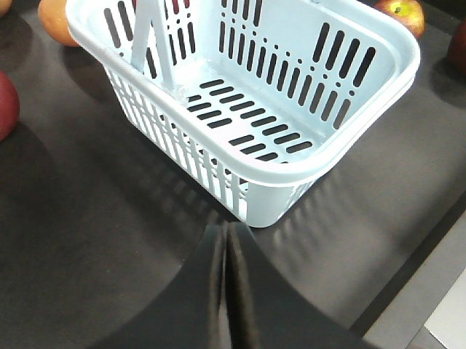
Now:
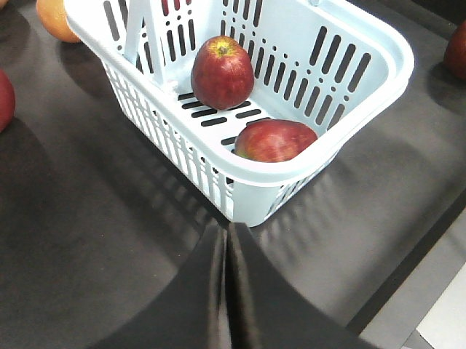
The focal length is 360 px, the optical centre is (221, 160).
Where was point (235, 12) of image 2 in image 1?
[234, 13]
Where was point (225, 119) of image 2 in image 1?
[230, 120]
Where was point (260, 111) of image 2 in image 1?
[264, 110]
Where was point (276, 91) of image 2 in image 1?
[279, 89]
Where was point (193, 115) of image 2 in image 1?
[198, 117]
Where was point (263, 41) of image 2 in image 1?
[265, 40]
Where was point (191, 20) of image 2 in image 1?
[190, 23]
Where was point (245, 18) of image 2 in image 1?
[245, 18]
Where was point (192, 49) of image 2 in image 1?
[192, 52]
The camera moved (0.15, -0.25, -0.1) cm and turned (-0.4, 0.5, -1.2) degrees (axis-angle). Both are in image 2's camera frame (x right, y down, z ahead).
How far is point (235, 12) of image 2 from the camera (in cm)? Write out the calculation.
In image 1: (234, 13)
Lens distortion: small
Corrected for the turn = (234, 13) rotated by (0.4, -0.5, 1.2) degrees = (234, 10)
Parallax in y = 10 - 12 = -2 px, too small to triangulate
Depth by eye ≈ 43.4 cm
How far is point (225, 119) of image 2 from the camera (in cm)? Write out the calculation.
In image 1: (230, 120)
Lens distortion: small
Corrected for the turn = (230, 120) rotated by (0.4, -0.5, 1.2) degrees = (228, 118)
Parallax in x = 228 - 225 = 3 px, too small to triangulate
Depth by eye ≈ 44.0 cm
